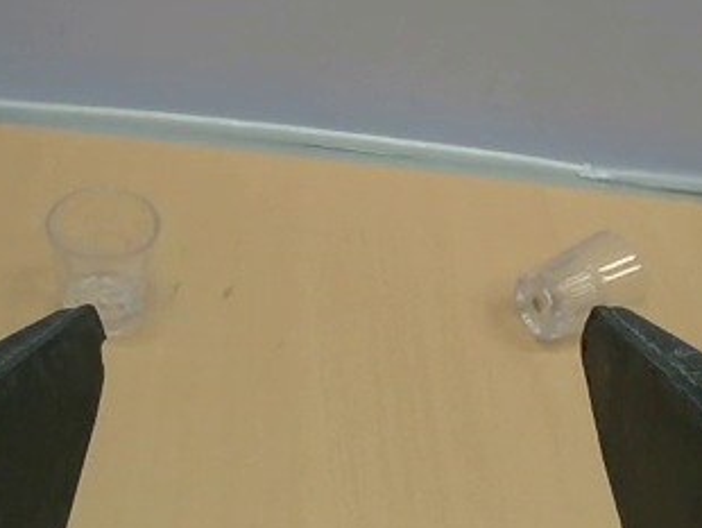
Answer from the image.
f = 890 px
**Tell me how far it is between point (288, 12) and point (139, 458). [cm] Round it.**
35 centimetres

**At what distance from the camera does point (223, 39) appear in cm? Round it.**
68 centimetres

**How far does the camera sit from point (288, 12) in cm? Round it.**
66 centimetres

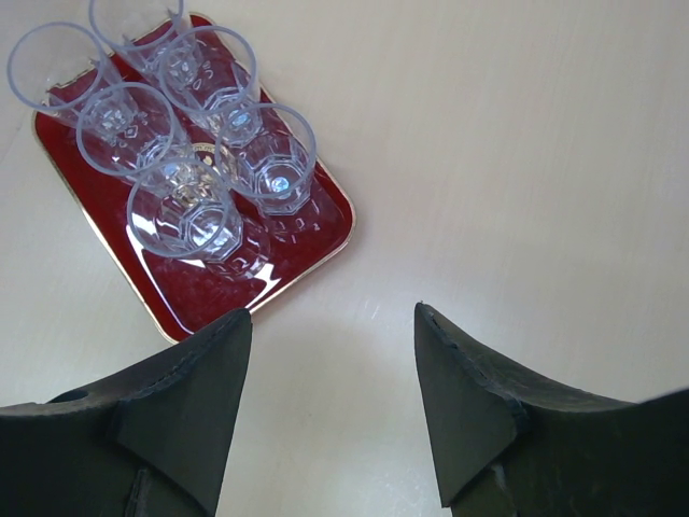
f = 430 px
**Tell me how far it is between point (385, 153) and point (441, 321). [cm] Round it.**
24 centimetres

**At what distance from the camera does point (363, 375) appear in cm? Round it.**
31 centimetres

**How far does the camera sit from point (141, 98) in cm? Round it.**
33 centimetres

